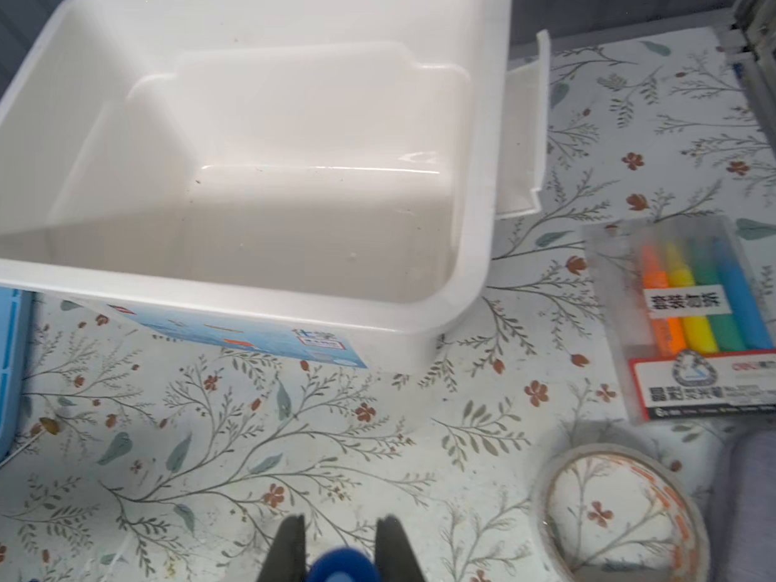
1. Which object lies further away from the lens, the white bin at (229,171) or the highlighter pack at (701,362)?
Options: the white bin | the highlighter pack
the white bin
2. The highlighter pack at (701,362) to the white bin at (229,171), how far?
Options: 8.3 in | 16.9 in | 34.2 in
16.9 in
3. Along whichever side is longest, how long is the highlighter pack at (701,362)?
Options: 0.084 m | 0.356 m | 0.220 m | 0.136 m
0.136 m
